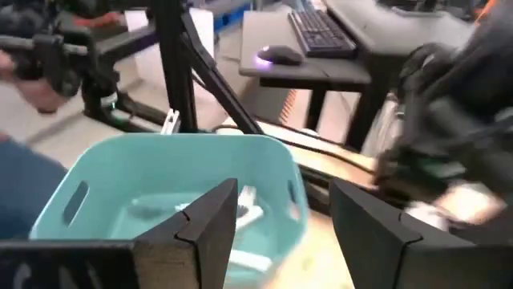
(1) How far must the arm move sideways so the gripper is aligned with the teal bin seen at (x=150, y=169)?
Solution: Left 0.169 m
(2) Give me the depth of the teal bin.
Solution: 0.375 m
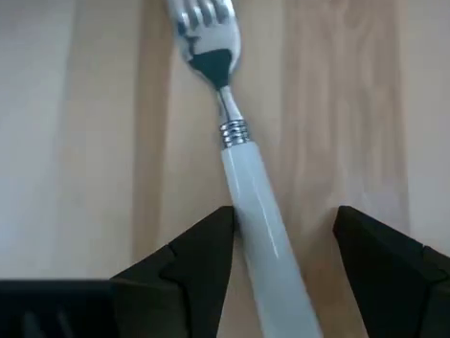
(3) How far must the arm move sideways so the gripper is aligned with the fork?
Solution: Left 0.031 m
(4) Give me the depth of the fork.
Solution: 0.113 m
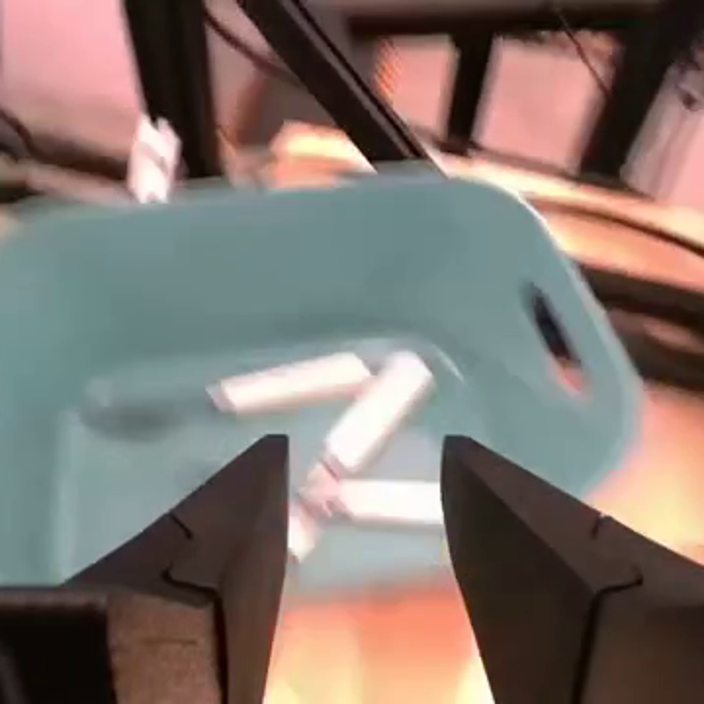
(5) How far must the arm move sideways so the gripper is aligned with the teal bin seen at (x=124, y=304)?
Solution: Left 0.107 m
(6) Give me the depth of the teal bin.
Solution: 0.337 m
